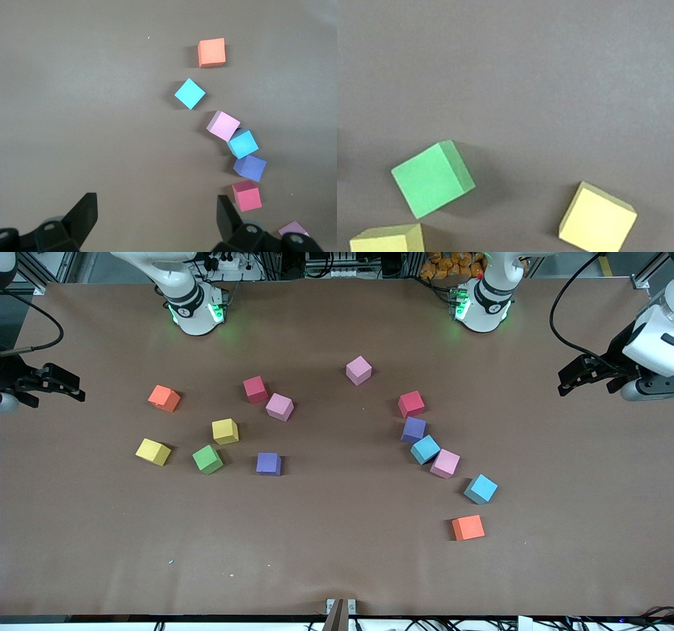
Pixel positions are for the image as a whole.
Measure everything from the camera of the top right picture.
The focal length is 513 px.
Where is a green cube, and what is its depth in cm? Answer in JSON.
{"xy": [431, 177], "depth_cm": 52.8}
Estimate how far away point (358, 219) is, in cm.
60.0
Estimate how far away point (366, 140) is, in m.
0.585
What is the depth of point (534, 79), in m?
0.567
